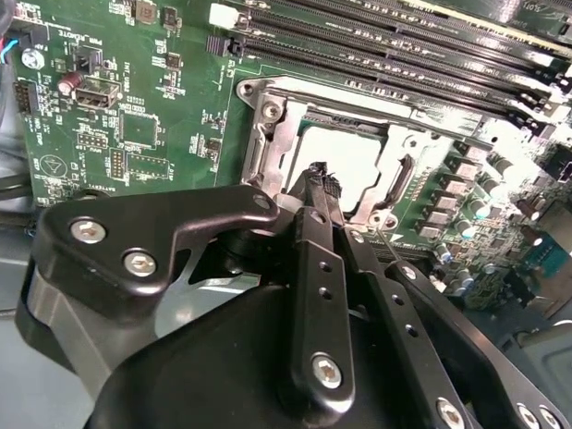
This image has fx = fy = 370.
(1) how much further is the seated cpu at pixel (x=347, y=154) than the point at (x=215, y=361) from the cam
1) 5.5 centimeters
2) 11.0 centimeters
3) 2.8 centimeters
4) 1.4 centimeters
Solution: 2
(2) From this vantage point, how far off is the point at (x=95, y=333)?
1) 2.1 centimeters
2) 6.7 centimeters
3) 3.7 centimeters
4) 1.2 centimeters
Solution: 2
(3) The point at (x=90, y=120) and the point at (x=54, y=291): which is further from the camera?
1) the point at (x=90, y=120)
2) the point at (x=54, y=291)
Solution: 1
(4) In this picture, how far from the camera is the point at (x=106, y=244)?
1) 7.2 centimeters
2) 5.1 centimeters
Solution: 1
(5) Given 20 centimeters, is the point at (x=373, y=342) nearer the camera than that?
1) No
2) Yes
Solution: 2
(6) Find the distance between the point at (x=293, y=290) and the camera.
1) 52.5 centimeters
2) 15.4 centimeters
3) 8.4 centimeters
4) 28.5 centimeters
Solution: 3
(7) How far do you reckon the seated cpu at pixel (x=347, y=154) is from the point at (x=293, y=290)?
1) 10.6 centimeters
2) 17.9 centimeters
3) 30.0 centimeters
4) 6.3 centimeters
Solution: 1
